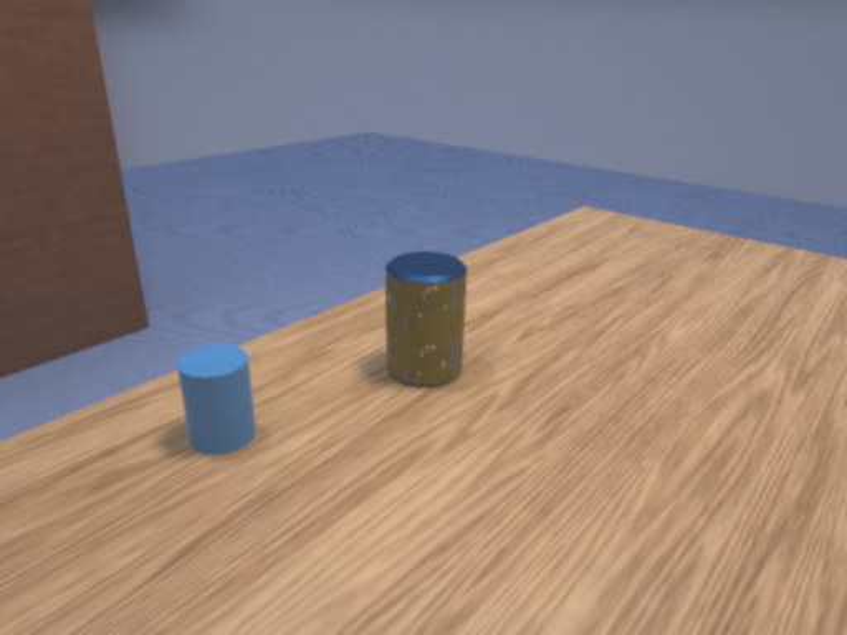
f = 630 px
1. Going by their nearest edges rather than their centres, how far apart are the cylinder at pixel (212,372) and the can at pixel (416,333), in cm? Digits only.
13.6
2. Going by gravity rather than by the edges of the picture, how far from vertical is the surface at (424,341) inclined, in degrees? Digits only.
0
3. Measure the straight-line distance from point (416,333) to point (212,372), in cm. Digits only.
17.9
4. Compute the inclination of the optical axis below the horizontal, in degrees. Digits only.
25
